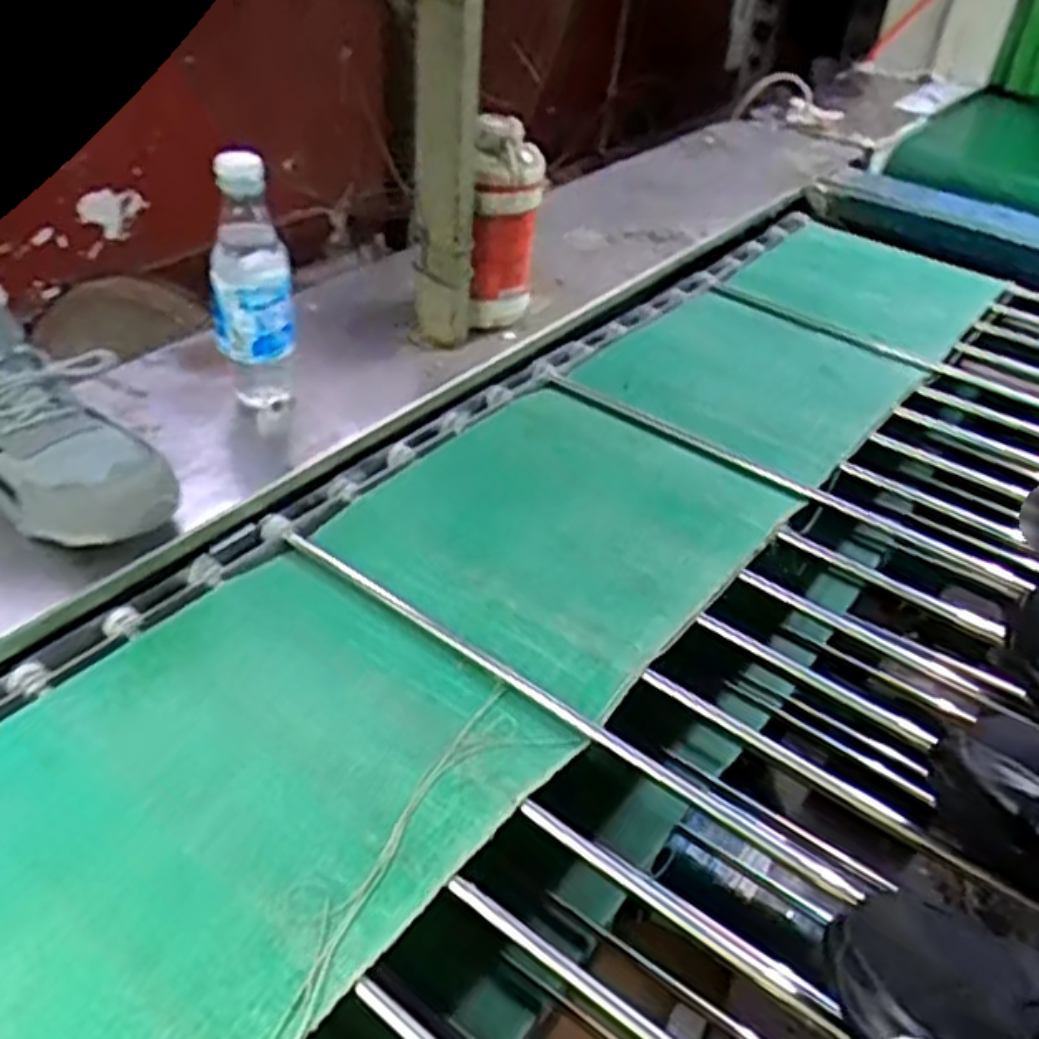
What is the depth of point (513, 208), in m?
0.875
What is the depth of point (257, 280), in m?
0.751
